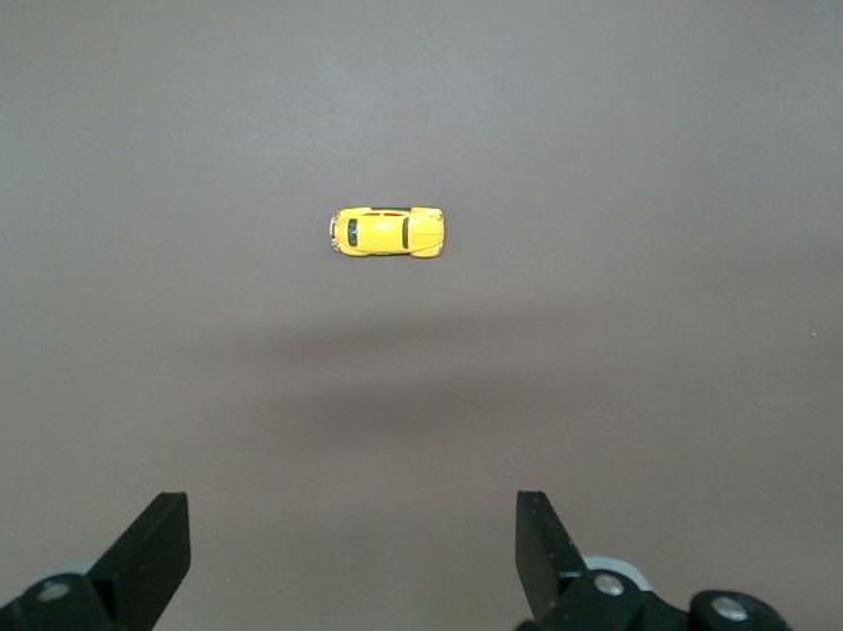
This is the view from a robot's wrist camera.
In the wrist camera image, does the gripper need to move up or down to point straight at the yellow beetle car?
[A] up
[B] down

A

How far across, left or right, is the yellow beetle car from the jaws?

Right: 6 mm.

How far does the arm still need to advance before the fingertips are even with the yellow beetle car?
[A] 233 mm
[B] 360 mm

B

